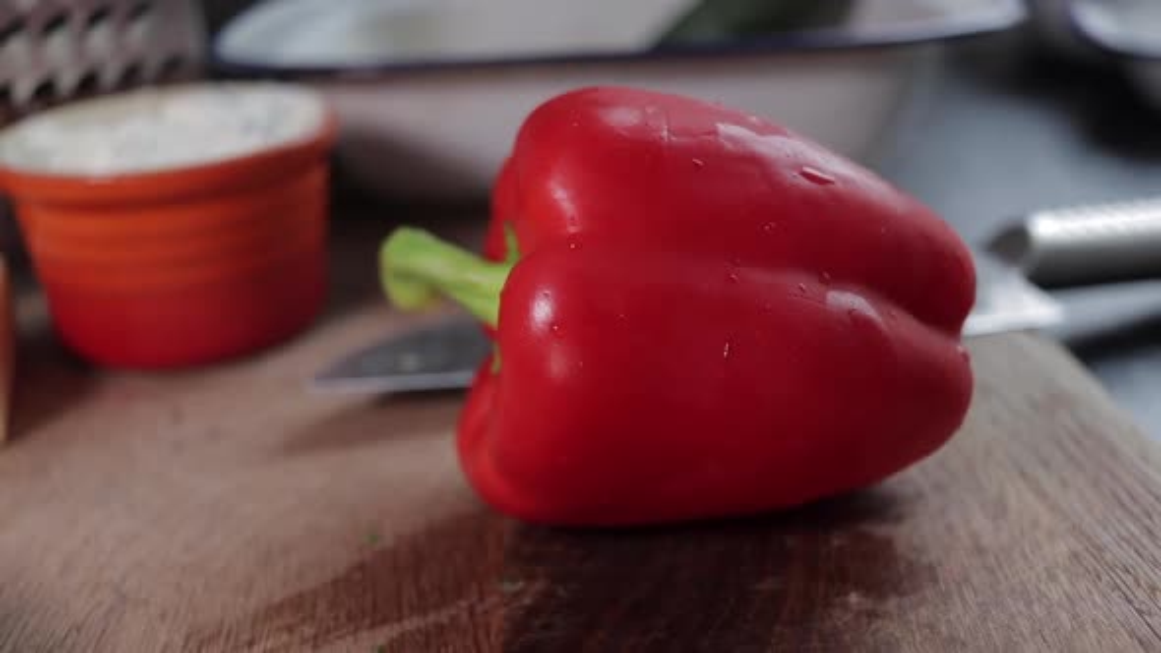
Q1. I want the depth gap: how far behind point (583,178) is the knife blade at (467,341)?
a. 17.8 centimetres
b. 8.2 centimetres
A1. b

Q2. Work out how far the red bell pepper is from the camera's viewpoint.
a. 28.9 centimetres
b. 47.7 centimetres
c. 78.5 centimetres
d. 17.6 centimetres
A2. a

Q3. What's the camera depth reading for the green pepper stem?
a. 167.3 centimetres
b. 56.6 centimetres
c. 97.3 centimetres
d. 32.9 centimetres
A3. d

